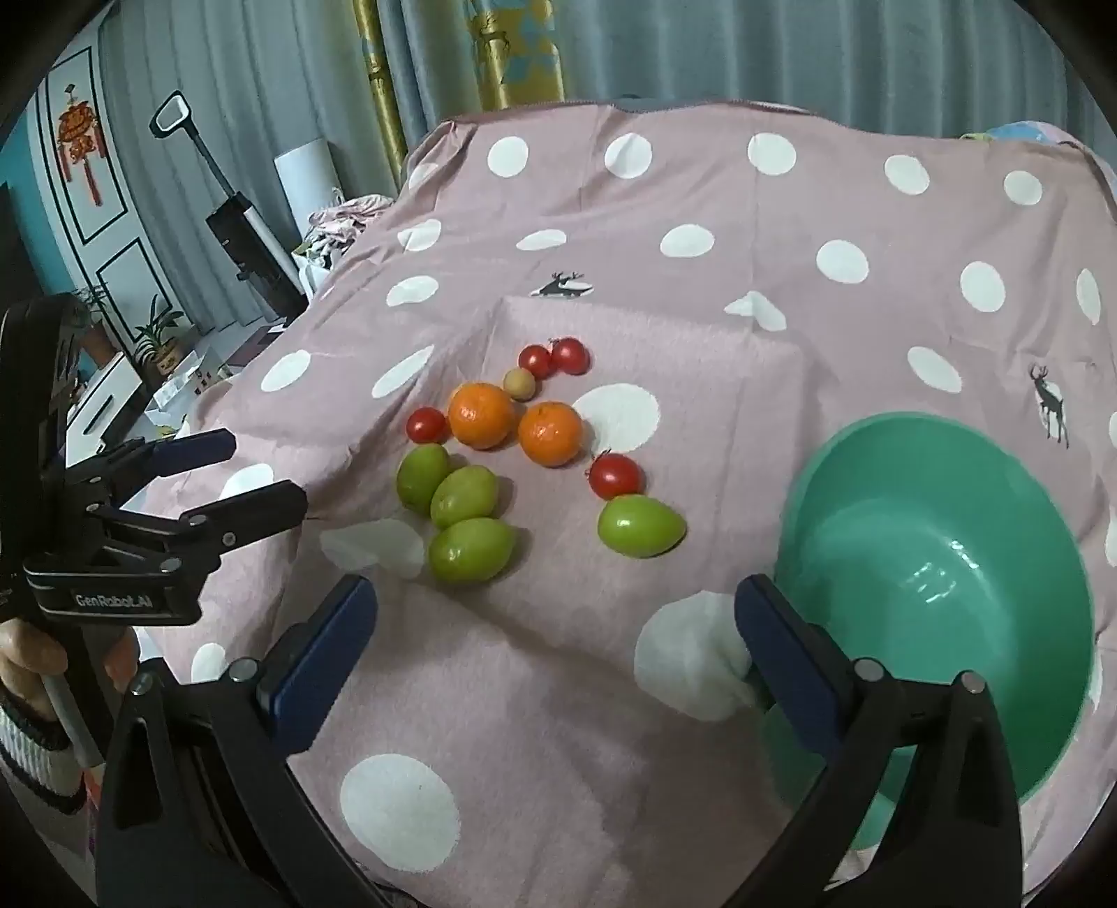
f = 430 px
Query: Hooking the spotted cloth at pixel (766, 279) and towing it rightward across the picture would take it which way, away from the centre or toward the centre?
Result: Away from the centre
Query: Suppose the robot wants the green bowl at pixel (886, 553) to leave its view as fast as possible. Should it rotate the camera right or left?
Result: Left
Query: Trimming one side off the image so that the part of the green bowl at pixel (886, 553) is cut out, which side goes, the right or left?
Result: Right
